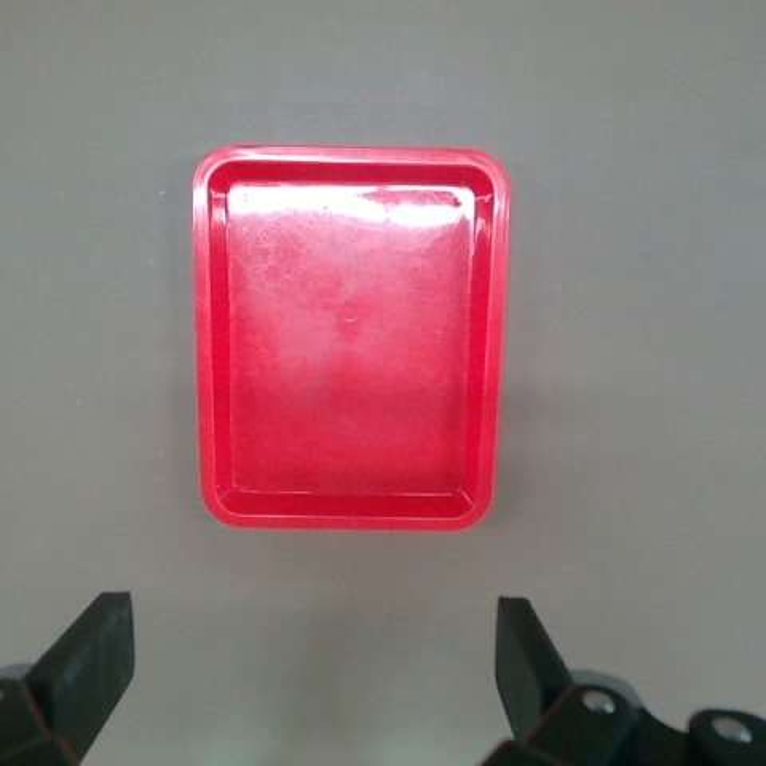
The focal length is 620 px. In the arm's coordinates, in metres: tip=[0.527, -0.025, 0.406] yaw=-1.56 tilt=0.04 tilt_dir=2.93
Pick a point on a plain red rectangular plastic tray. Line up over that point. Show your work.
Plain red rectangular plastic tray: at (351, 264)
Going straight down, the gripper lands at: (349, 383)
Gap right in the picture ≈ 0.003 m
Gap up in the picture ≈ 0.107 m
Picture right, in the arm's axes = (cos(yaw), sin(yaw)) = (cos(-1.56), sin(-1.56)) = (0.011, -1.000)
Picture up, in the arm's axes = (-sin(yaw), cos(yaw)) = (1.000, 0.011)
Move = gap right × picture right + gap up × picture up = 0.003 × (0.011, -1.000) + 0.107 × (1.000, 0.011) = (0.107, -0.002) m
Target = tip + move = (0.527, -0.025) + (0.107, -0.002) = (0.634, -0.027) m
Distance to move = √(0.107² + (-0.002)²) = 0.107 m
Lined up to begin with (within 0.02 m)? 0.107 ≥ 0.02, so no
